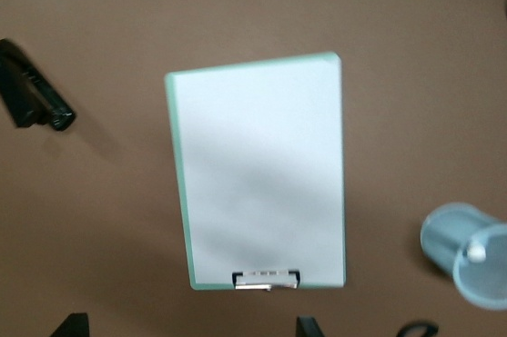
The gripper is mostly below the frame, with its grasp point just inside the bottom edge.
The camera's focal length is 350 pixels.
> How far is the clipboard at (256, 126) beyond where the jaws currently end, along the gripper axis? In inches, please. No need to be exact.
12 inches.
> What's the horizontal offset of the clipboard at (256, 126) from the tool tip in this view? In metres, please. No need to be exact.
Right by 0.06 metres.
